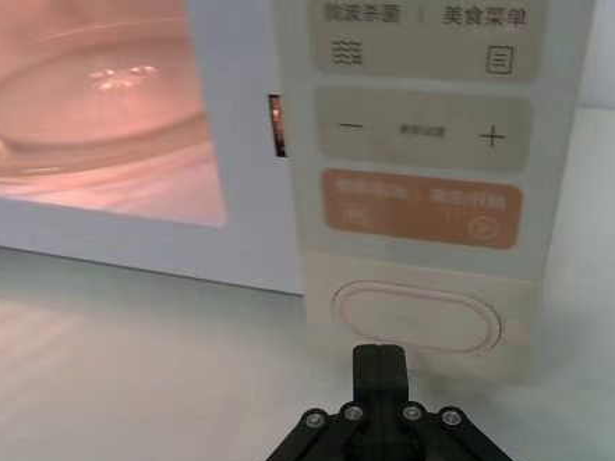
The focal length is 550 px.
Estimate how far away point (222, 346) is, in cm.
23.2
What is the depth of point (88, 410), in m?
0.209
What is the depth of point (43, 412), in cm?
20.8
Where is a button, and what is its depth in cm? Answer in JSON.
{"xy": [384, 312], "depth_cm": 19.3}
